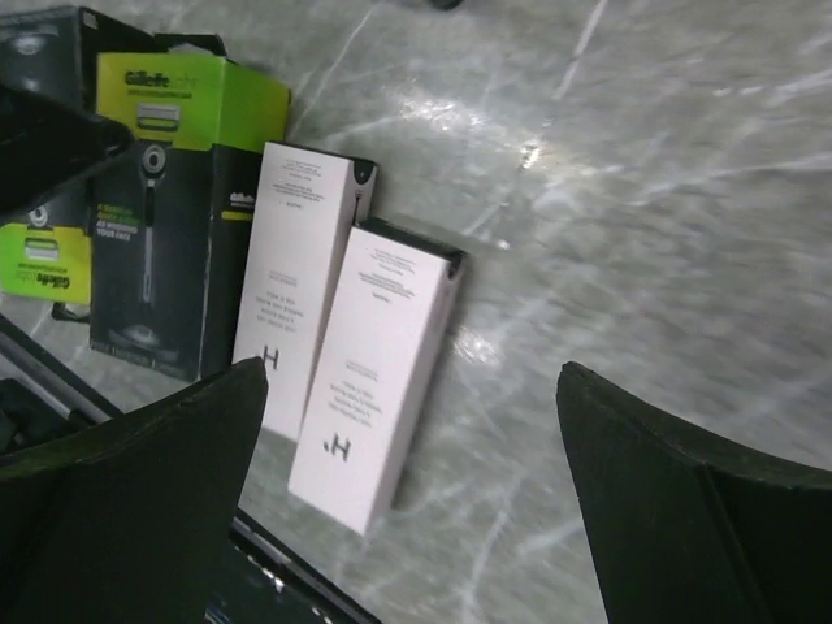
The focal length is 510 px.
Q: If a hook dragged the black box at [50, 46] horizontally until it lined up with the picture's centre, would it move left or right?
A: Right
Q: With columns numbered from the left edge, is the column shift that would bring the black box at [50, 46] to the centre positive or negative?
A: Positive
